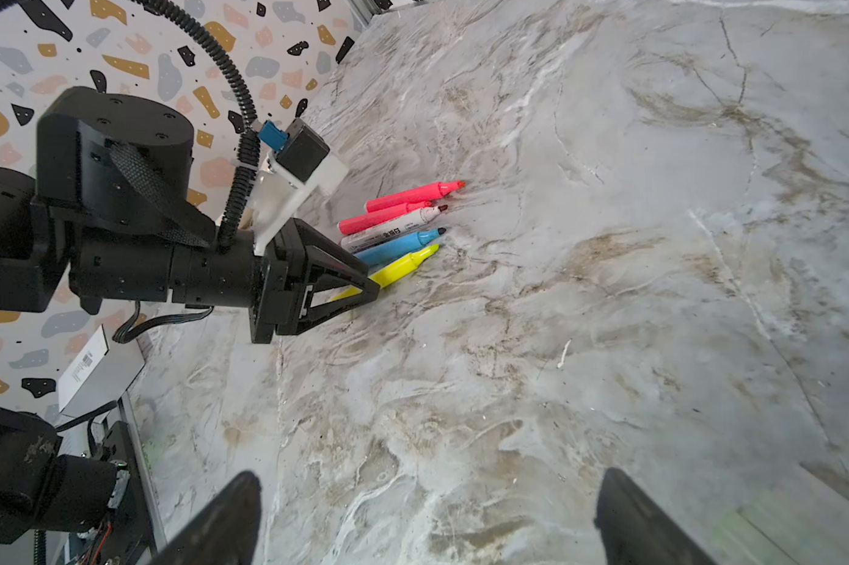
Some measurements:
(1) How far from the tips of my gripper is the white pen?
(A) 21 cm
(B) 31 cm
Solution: B
